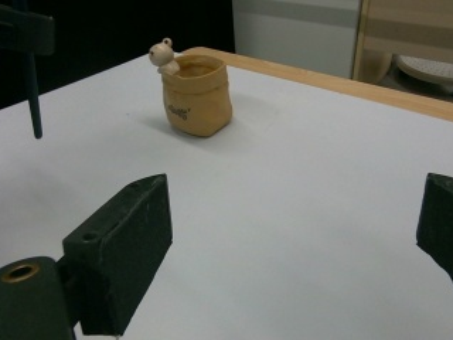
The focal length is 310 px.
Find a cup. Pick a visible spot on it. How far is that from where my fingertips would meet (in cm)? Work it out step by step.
Where the fingertips would meet: at (291, 187), depth ≈ 11.2 cm
Cup: at (196, 97), depth ≈ 33.7 cm
Forward = object depth - fingertip depth = 33.7 - 11.2 = 22.5 cm
Right of the fingertips ≈ -8.7 cm
Down from the fingertips ≈ -8.6 cm
Distance = sqrt(forward^2 + right^2 + down^2) = sqrt(22.5^2 + (-8.7)^2 + (-8.6)^2) = 25.6 cm
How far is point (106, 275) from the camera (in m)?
0.063
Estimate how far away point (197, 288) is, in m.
0.221
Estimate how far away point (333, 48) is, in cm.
145.2
